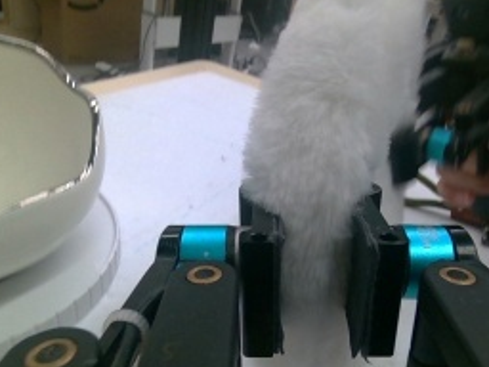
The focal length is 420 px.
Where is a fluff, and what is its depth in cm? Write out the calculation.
Position in the image: (339, 92)
Opposite edges: (246, 163), (369, 189)
Apparent size = sqrt((369 - 246)^2 + (189 - 163)^2) = 126 px
Real size: about 3.3 cm
Distance from the camera = focal length * real size / apparent size = 420 * 3.3 / 126 = 11.0 cm
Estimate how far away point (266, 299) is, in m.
0.09
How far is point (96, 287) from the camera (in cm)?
21.8
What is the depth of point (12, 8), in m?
2.36
